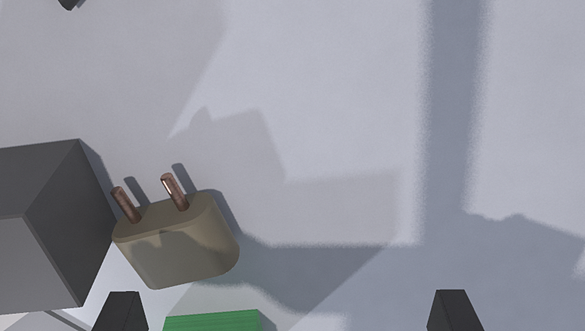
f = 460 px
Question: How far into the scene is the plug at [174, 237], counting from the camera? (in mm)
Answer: approx. 158 mm

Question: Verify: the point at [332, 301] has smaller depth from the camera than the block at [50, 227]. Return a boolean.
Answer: false

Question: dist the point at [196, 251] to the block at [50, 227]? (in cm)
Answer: approx. 4.8 cm

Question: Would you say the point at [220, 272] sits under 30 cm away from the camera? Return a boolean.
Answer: true

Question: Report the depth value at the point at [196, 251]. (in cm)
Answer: approx. 16.2 cm

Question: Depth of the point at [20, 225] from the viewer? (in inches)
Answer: approx. 5.0 in

